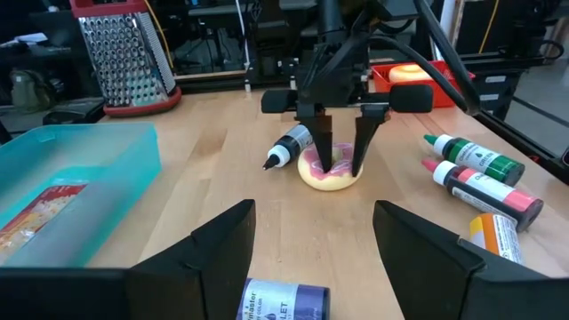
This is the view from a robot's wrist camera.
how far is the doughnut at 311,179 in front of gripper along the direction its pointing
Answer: Close to 229 mm.
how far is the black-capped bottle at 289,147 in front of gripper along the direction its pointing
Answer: Close to 283 mm.
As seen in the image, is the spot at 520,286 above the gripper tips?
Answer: No.
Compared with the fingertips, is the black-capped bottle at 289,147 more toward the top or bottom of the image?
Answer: The black-capped bottle at 289,147 is nearer the top of the image than the fingertips.
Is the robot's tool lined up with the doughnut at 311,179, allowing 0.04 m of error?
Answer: No
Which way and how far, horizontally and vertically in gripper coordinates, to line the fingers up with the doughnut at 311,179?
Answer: The in-plane displacement from the gripper axis to the doughnut at 311,179 amounts to 19 mm to the right and 84 mm down.
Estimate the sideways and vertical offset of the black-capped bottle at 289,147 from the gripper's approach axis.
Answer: Move 8 mm to the left and 59 mm down.
